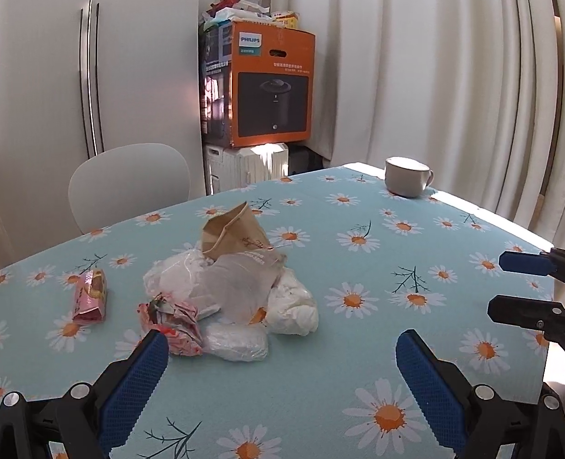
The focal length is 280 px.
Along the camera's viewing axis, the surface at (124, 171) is 753 mm out.
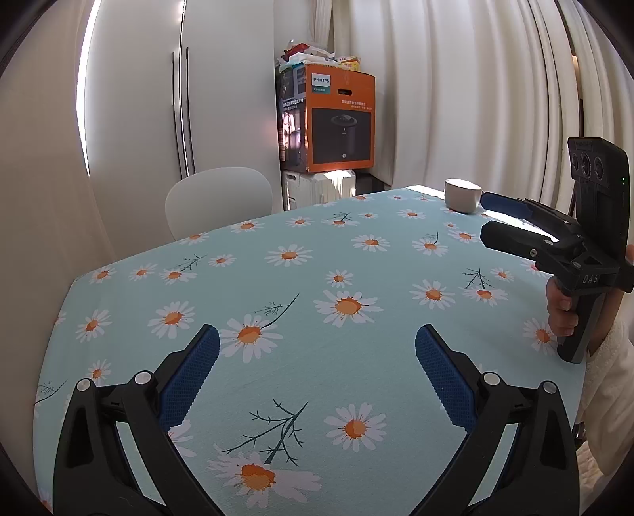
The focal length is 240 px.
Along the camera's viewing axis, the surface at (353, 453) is 123 mm out.
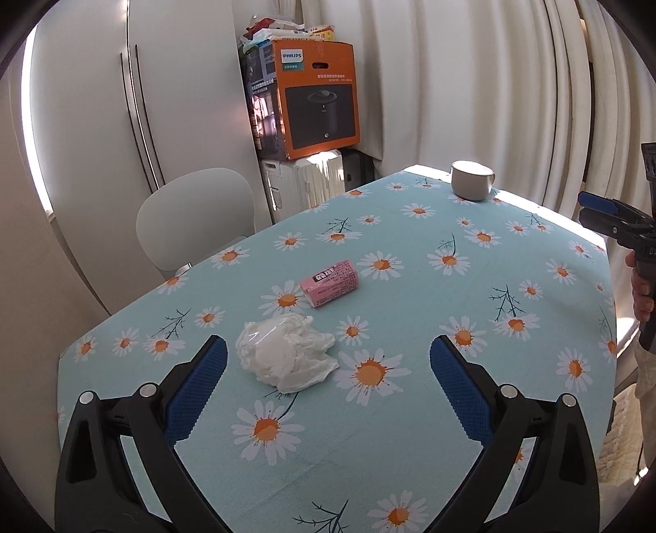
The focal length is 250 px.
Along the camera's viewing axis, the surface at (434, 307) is 268 mm out.
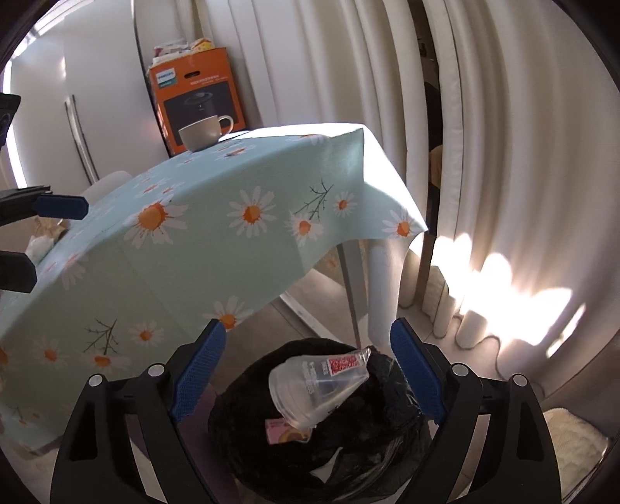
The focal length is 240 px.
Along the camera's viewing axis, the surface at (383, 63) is 429 mm out.
